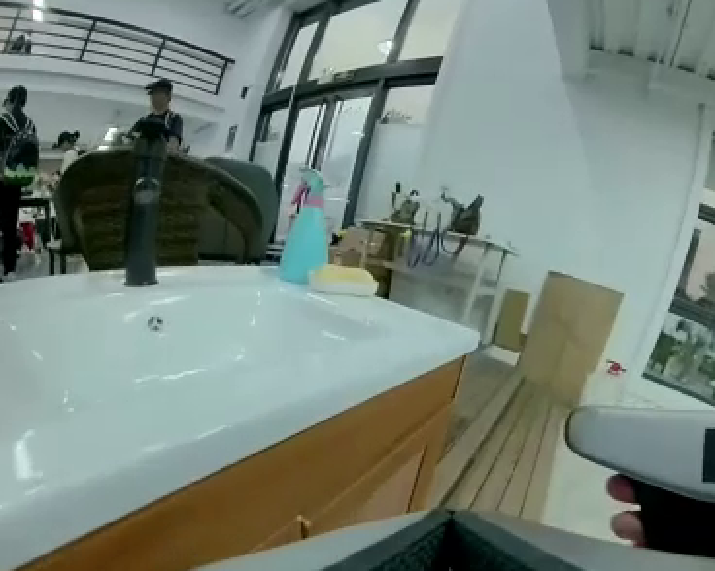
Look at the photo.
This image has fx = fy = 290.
Q: Relative to the surface at column 239, row 296, how far back does the surface at column 508, row 387 sit? Round it.
A: About 1.2m
Q: Who's closer to the camera, the surface at column 476, row 228 or the small knob near column 306, row 525?
A: The small knob near column 306, row 525
Q: Depth estimate for the surface at column 680, row 381, please. Round it.
A: About 1.3m
